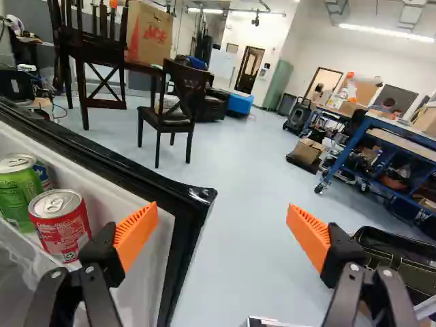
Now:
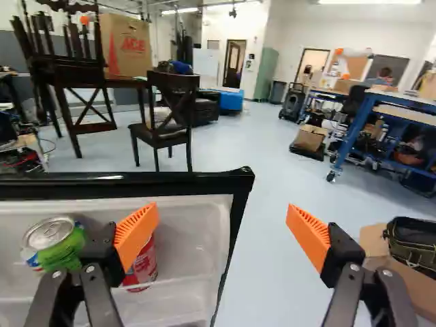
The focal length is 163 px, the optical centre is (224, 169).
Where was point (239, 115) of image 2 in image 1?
[245, 119]
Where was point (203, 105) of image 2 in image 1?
[211, 102]
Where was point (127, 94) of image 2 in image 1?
[142, 79]
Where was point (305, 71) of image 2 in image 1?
[316, 89]
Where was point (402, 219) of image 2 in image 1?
[370, 229]
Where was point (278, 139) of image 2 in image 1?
[277, 148]
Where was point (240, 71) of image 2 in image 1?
[253, 78]
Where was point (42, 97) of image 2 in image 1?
[62, 68]
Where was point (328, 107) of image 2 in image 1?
[331, 127]
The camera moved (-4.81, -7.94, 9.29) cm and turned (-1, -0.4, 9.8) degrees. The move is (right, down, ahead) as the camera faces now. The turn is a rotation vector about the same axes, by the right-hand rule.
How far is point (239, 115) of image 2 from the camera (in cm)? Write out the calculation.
Match in image 1: (245, 119)
Lens distortion: small
Without the rotation = (245, 119) rotated by (1, 0.4, -9.8) degrees = (237, 113)
Shift in x = 237 − 239 = -2 px, too small to triangulate
Estimated depth ≈ 423.6 cm
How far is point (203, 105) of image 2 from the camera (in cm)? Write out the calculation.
Match in image 1: (211, 102)
Lens distortion: small
Without the rotation = (211, 102) rotated by (1, 0.4, -9.8) degrees = (201, 102)
Shift in y = 102 − 105 = -3 px, too small to triangulate
Estimated depth ≈ 280.7 cm
